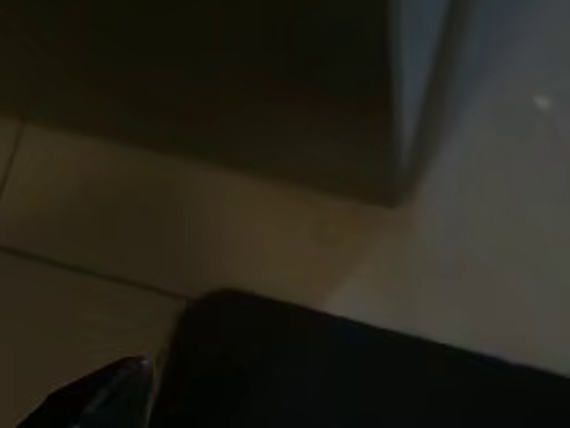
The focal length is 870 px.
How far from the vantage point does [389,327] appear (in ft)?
2.294

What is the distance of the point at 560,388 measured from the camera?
2.173 ft

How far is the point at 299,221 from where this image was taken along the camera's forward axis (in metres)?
0.741

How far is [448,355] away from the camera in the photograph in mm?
683

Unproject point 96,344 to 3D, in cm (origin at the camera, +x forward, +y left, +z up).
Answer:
(75.3, 16.2, -11.4)

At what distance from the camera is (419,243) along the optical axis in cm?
71.2

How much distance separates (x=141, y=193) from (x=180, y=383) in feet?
0.573

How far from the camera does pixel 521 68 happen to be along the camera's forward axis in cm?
73.4

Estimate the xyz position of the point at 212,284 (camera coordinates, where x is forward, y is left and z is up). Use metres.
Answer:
(0.746, 0.061, -0.061)

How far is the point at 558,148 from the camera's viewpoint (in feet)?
2.338

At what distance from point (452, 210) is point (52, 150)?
36.6 cm

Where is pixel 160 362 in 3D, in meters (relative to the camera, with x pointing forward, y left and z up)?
(0.737, 0.105, -0.126)

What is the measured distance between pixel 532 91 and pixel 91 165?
392 mm

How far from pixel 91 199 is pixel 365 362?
0.946 ft

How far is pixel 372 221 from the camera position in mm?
726

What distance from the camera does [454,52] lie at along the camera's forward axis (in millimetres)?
743
